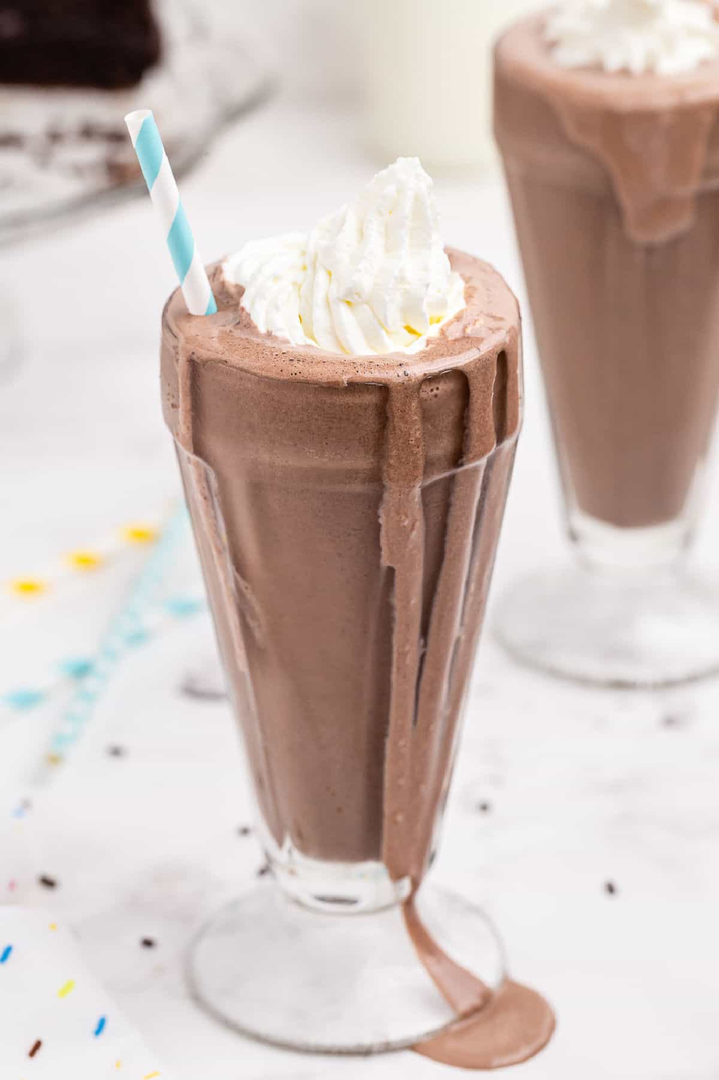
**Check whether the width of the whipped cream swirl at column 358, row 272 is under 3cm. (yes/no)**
No

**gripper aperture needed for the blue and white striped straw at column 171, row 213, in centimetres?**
0.6

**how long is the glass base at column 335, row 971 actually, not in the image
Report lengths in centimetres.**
8.6

